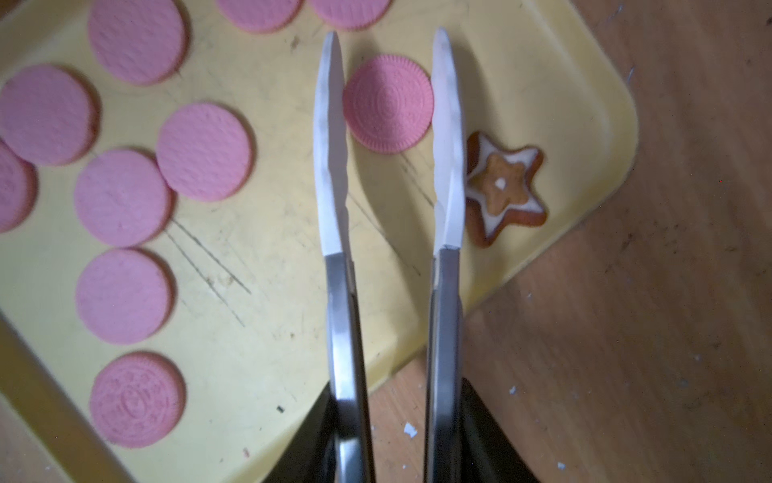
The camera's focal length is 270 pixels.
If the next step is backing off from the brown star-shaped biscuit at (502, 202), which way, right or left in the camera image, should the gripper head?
left
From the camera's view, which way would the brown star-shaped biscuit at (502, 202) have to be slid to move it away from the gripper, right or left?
right
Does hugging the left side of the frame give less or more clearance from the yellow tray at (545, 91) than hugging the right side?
more
